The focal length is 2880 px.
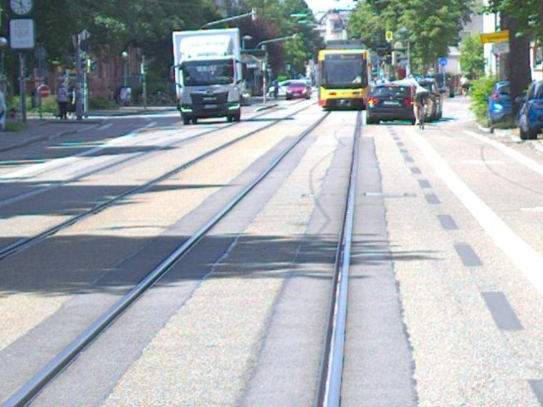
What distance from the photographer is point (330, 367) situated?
593 inches

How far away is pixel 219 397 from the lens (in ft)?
44.5

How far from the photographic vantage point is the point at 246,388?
13.9 m

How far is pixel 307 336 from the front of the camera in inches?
659

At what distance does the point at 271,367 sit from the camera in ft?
49.3

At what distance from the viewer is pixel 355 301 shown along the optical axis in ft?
63.6

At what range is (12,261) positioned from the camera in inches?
956

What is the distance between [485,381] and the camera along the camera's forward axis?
46.4 ft

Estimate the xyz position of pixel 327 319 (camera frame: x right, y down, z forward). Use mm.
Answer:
(349, 714, 17831)

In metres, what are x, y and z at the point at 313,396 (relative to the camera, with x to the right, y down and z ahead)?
(0.20, 0.91, 13.67)

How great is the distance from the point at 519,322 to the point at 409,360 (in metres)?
2.33

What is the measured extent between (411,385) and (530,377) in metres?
0.65

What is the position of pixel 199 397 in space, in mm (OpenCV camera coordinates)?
(-336, 900, 13527)

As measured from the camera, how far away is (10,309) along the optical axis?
62.6 ft
